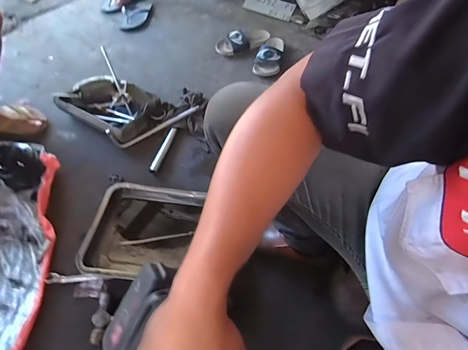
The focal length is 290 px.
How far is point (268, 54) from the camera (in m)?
1.23
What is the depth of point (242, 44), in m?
1.29
